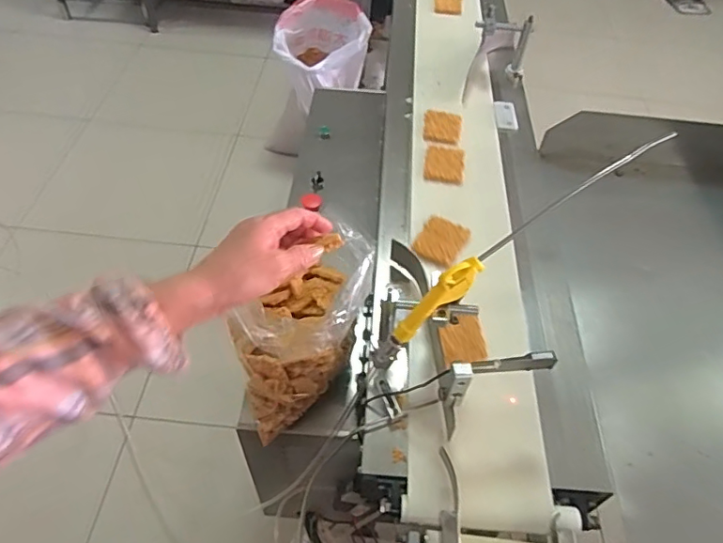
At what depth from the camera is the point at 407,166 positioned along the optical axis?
3.192ft

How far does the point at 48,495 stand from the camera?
1313mm

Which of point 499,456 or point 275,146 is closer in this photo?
point 499,456

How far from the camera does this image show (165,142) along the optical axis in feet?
7.232

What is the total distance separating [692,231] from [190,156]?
1821mm

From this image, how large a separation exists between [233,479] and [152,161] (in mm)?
1402

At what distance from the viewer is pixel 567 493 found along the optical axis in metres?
0.616

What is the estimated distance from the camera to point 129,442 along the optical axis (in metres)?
1.392

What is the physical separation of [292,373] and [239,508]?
0.782m

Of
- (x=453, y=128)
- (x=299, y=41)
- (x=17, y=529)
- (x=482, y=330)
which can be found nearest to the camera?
(x=482, y=330)

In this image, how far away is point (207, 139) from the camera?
2213 mm

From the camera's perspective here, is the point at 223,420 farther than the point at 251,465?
Yes

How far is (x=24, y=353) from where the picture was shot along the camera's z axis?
35.8 cm

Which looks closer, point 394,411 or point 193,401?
point 394,411

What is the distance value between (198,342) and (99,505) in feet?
1.506

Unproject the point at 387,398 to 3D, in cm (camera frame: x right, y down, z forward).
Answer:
(3.2, 15.8, 66.6)

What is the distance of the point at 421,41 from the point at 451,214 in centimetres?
60.6

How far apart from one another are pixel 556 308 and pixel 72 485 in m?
1.237

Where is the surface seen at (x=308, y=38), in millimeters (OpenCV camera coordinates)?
(-183, -803, 1842)

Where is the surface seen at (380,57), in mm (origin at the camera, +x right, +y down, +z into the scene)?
(86, -958, 2400)

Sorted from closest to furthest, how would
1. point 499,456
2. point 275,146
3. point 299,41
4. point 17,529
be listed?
point 499,456 → point 17,529 → point 299,41 → point 275,146

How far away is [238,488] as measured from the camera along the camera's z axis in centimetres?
134.2

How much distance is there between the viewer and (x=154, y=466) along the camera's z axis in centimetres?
137.4
